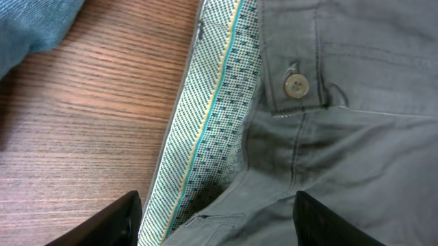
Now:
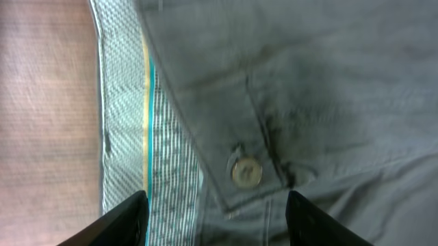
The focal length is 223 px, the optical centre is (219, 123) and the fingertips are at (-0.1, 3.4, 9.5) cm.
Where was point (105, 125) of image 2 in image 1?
[202, 15]
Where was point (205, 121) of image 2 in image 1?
[278, 33]
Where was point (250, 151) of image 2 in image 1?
[303, 68]
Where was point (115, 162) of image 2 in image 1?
[203, 47]
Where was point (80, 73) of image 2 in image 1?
out of view
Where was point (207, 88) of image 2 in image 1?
[289, 3]
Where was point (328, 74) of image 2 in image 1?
[379, 20]
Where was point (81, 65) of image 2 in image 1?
out of view
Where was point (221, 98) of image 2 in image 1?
[294, 15]
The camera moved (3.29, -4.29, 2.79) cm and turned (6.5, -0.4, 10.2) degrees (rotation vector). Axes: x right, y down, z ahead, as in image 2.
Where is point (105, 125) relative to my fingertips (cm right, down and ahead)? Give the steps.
Same point in image 1: (202, 15)
Lens distortion: small
Without the rotation = (202, 15) rotated by (-6.5, 0.4, -10.2) degrees = (188, 49)
Shift in x = 188 - 105 = 83 px
Pixels from centre = 188 - 219 = -31 px
Depth = (focal length * move right - pixels from centre * move ahead) / shift = (223 * 3.29 - (-31) * 2.79) / 83 = (733.67 - (-86.49)) / 83 = 820.16 / 83 = 9.9 cm
Right of the camera = (x - centre x) * depth / focal length = (105 - 219) * 9.9 / 223 = -5.1 cm
Down from the camera = (y - centre y) * depth / focal length = (125 - 123) * 9.9 / 223 = 0.1 cm
Offset = (right, down, depth) - fingertips = (-5.1, 0.1, 9.9) - (-0.1, 3.4, 9.5) = (-5.0, -3.3, 0.4) cm
If I closed now, would that point be between the fingertips? no
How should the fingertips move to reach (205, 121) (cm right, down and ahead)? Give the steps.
Same point in image 1: (278, 33)
Lens distortion: small
Without the rotation = (278, 33) rotated by (-6.5, 0.4, -10.2) degrees = (263, 52)
Shift in y = 52 - 121 = -69 px
Pixels from centre = 52 - 123 = -71 px
Depth = (focal length * move down - pixels from centre * move ahead) / shift = (223 * (-4.29) - (-71) * 2.79) / (-69) = (-956.67 - (-198.09)) / (-69) = -758.58 / (-69) = 11.0 cm
Right of the camera = (x - centre x) * depth / focal length = (205 - 219) * 11.0 / 223 = -0.7 cm
Down from the camera = (y - centre y) * depth / focal length = (121 - 123) * 11.0 / 223 = -0.1 cm
Offset = (right, down, depth) - fingertips = (-0.7, -0.1, 11.0) - (-0.1, 3.4, 9.5) = (-0.6, -3.5, 1.5) cm
If I closed now, would that point be between the fingertips? no
